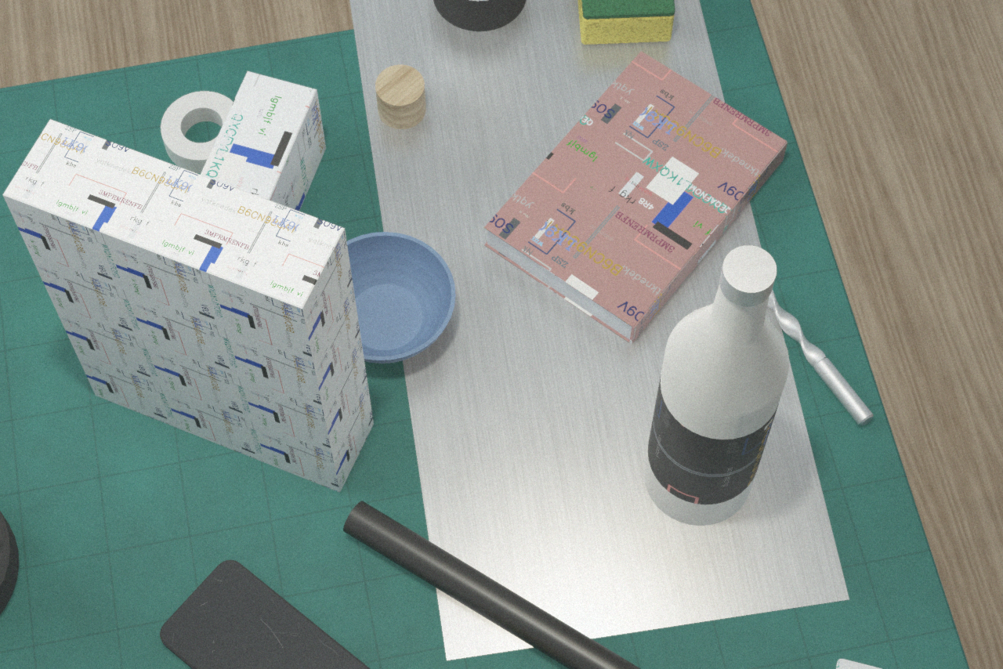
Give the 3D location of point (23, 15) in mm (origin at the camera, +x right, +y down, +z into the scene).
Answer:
(-670, -448, 2610)

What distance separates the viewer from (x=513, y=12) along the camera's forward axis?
1469 mm

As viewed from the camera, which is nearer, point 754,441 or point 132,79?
point 754,441

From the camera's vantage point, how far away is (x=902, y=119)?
2535 mm

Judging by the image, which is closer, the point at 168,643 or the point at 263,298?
the point at 263,298

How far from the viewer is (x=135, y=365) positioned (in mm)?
1242

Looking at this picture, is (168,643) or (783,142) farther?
(783,142)

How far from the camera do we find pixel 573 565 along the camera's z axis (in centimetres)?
127.4

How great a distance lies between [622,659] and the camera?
1224mm

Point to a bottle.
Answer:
(718,396)

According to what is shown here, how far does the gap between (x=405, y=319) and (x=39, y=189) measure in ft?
1.130

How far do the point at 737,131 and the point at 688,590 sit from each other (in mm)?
356

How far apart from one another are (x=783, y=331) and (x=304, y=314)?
435mm

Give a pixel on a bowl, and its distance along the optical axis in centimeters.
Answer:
(399, 294), 136.3 centimeters

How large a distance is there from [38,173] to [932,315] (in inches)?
61.13

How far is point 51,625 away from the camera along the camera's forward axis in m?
1.255

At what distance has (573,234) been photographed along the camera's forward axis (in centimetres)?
136.0

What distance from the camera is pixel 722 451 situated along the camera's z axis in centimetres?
117.0

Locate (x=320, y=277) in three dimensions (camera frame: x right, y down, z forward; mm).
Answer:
(-103, -32, 1062)
